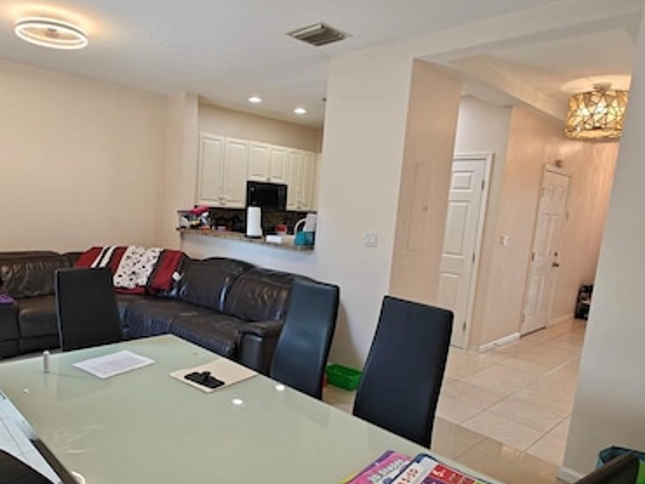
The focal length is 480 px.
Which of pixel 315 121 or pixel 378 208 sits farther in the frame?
pixel 315 121

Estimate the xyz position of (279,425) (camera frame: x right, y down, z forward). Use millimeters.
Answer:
(-161, 645, 1622)

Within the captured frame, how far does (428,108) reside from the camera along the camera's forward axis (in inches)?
151

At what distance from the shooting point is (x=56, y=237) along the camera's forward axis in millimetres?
4808

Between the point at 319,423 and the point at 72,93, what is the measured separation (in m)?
4.65

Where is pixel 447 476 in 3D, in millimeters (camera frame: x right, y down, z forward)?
(345, 670, 1383)

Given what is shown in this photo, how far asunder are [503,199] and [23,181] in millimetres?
4833

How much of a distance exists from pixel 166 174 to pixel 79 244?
133 centimetres

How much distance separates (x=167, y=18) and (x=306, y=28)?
0.95 m

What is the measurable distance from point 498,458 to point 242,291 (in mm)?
2356

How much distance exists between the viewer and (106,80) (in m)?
5.04

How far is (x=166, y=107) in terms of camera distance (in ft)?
18.5

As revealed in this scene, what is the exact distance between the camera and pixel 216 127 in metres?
6.07

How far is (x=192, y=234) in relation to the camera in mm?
5346

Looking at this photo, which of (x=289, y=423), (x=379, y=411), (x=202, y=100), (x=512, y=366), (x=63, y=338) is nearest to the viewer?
(x=289, y=423)

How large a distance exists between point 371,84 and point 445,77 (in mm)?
605

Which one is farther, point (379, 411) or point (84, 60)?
point (84, 60)

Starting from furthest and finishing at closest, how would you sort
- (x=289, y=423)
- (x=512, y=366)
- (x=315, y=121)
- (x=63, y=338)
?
(x=315, y=121) → (x=512, y=366) → (x=63, y=338) → (x=289, y=423)

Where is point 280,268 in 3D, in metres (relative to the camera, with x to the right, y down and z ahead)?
(-0.42, 0.26, 4.47)

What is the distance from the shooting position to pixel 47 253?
453 cm

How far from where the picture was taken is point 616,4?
2.81 meters

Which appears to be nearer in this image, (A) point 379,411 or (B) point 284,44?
(A) point 379,411

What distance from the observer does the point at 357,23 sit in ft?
10.8
